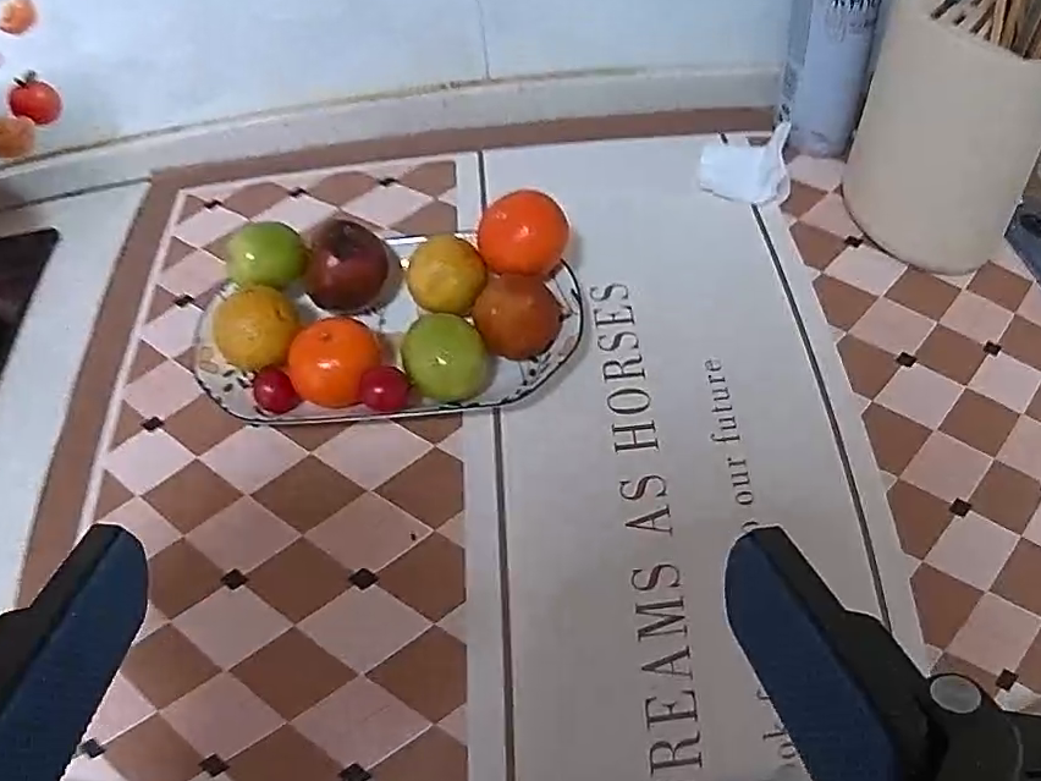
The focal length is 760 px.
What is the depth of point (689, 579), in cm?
40.3
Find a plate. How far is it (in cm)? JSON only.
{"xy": [516, 378], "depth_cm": 49.9}
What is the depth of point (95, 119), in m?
0.69
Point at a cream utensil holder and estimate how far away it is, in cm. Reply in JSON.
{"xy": [958, 119], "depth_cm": 41.7}
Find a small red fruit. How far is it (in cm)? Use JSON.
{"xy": [271, 389], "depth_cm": 49.3}
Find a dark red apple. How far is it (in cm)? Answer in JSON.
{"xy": [347, 273], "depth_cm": 51.6}
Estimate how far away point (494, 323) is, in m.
0.48
